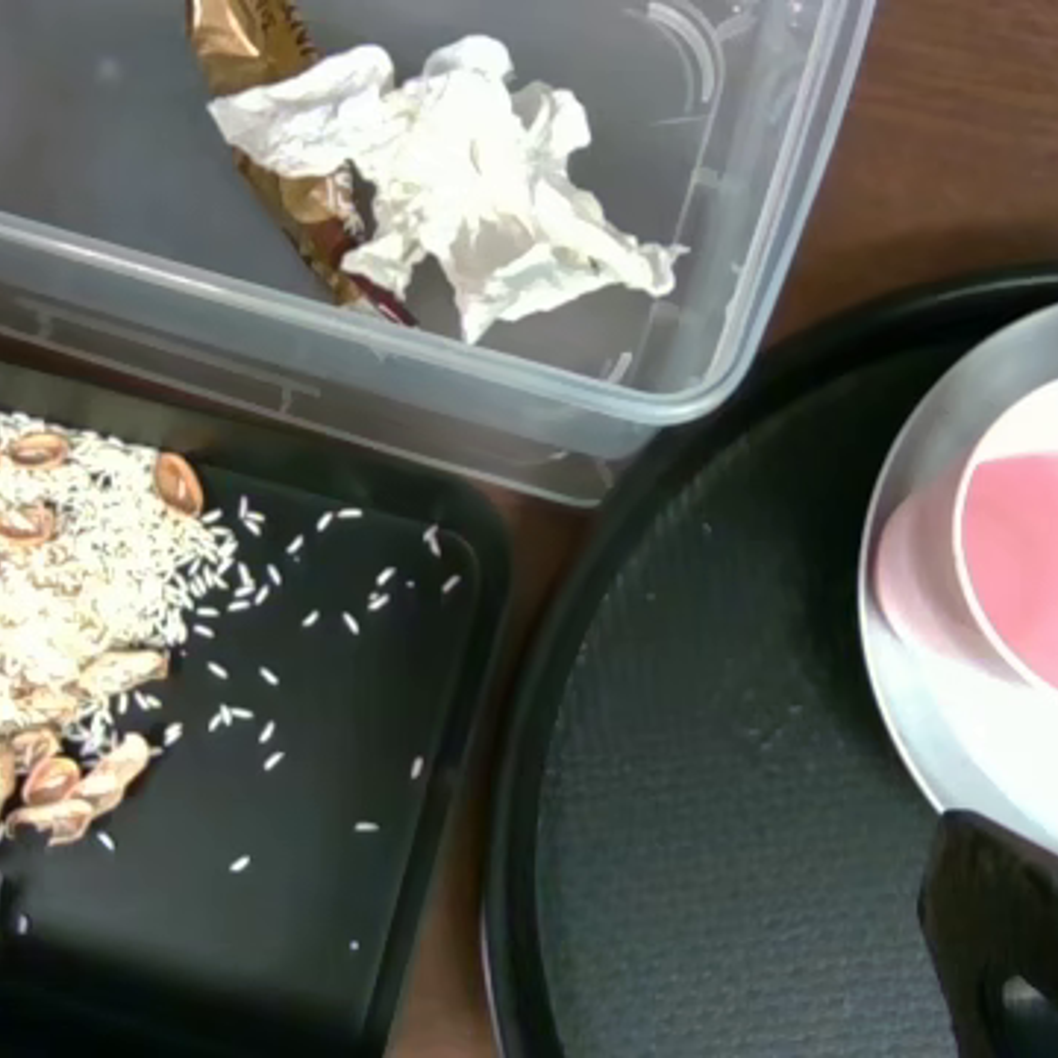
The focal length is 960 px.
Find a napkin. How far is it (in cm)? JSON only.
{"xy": [483, 177], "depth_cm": 26.8}
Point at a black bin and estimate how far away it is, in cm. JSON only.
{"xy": [324, 856], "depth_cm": 28.4}
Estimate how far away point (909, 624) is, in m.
0.260
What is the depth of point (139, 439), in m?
0.303
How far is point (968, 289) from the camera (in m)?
0.284
